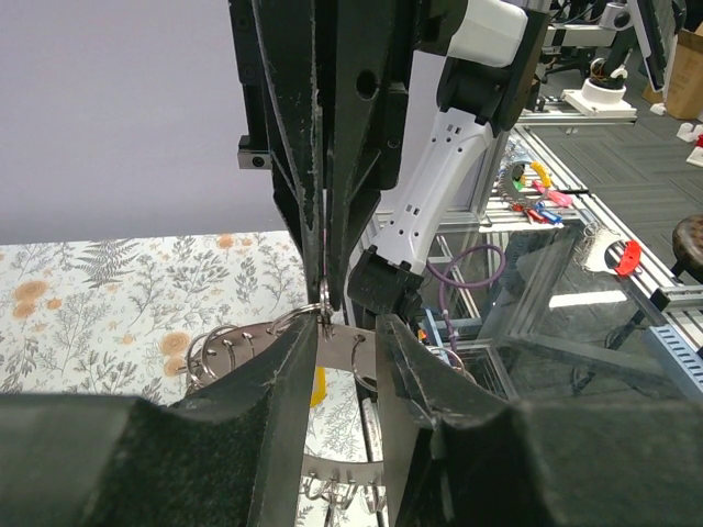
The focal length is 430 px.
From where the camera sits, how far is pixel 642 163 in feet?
9.683

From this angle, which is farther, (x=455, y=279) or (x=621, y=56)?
(x=621, y=56)

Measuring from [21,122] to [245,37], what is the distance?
689 mm

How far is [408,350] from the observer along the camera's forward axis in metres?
0.104

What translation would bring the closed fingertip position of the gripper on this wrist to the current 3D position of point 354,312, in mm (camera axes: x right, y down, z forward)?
(4, 44, 475)

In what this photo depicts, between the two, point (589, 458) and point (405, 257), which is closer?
point (589, 458)

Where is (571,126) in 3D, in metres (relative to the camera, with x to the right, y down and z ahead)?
(0.629, -0.413, 1.225)

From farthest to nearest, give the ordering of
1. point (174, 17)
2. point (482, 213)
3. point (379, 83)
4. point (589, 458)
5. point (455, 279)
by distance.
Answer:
point (482, 213)
point (455, 279)
point (174, 17)
point (379, 83)
point (589, 458)

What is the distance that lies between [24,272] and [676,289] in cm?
106.7

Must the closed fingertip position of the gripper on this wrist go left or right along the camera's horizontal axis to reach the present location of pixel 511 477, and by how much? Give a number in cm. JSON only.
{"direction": "right", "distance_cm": 1.7}

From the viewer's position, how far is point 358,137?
0.495 feet

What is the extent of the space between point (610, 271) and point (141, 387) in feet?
2.539

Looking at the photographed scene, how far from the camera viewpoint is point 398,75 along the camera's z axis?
0.183m

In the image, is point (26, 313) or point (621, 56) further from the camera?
point (621, 56)

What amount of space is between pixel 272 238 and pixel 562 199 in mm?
618

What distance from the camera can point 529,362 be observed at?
1.990 feet

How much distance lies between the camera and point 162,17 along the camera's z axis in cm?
58.3

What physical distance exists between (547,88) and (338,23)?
1346 mm

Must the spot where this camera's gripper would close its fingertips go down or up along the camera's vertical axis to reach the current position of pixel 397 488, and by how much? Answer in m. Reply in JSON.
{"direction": "down", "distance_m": 0.025}

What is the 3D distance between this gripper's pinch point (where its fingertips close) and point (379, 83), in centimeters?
8.5

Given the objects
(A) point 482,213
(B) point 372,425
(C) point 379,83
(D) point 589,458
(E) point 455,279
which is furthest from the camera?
(A) point 482,213

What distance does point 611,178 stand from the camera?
276.7cm

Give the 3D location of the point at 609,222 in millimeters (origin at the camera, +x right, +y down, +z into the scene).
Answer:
(523, -97, 869)

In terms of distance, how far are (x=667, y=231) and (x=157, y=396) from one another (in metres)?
2.731

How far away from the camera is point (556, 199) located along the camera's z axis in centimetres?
91.1

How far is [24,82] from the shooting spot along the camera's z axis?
0.613m

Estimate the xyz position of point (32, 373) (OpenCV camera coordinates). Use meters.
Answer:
(-0.417, 0.135, 0.546)
